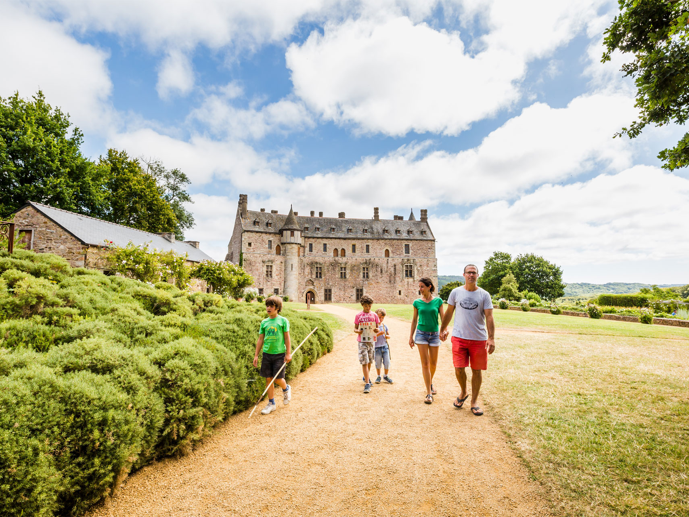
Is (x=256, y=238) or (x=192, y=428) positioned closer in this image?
(x=192, y=428)

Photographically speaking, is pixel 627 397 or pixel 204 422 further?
pixel 627 397

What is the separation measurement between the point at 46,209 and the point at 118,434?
68.9 feet

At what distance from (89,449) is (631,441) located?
610 centimetres

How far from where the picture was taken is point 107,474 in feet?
9.66

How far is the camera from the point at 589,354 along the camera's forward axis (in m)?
8.45

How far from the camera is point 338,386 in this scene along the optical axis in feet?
21.2

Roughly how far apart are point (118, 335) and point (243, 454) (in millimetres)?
2715

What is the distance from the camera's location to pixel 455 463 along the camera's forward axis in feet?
11.8

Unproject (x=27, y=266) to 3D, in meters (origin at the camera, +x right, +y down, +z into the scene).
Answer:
(-6.99, 0.18, 6.92)

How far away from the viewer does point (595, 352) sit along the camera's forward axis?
8.76 metres

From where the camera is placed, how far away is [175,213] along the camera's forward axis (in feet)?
119

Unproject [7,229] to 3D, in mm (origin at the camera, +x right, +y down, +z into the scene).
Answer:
(-9262, -798, 8659)

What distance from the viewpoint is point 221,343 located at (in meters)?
5.77

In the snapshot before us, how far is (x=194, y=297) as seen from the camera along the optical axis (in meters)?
9.06

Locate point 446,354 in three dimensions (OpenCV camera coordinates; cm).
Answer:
(323, 302, 951)

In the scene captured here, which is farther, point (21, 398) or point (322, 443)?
point (322, 443)

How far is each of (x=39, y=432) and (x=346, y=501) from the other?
2.77 m

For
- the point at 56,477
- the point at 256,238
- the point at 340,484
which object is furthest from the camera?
the point at 256,238

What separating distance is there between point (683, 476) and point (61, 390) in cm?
624

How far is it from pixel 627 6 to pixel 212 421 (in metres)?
9.17

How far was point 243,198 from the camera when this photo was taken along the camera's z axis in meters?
39.2

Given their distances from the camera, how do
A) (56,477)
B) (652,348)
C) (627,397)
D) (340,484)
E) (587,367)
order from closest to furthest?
(56,477), (340,484), (627,397), (587,367), (652,348)
